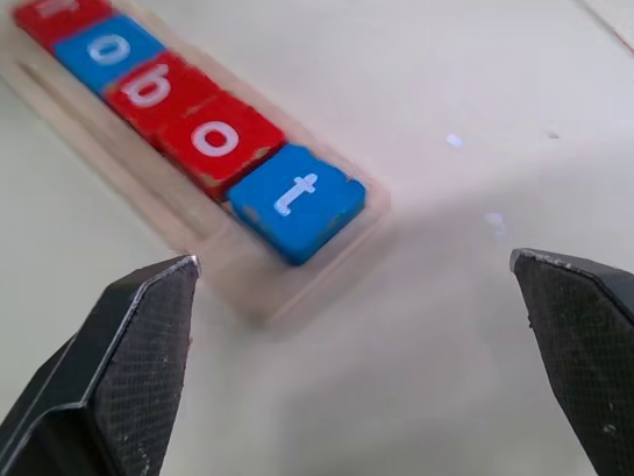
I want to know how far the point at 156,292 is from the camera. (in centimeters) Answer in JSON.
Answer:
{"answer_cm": 7.7}
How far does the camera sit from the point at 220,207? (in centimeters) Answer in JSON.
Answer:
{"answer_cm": 15.5}
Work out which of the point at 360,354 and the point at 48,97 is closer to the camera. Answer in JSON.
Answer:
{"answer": "point at 360,354"}
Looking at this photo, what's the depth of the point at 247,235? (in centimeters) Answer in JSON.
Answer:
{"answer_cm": 14.9}
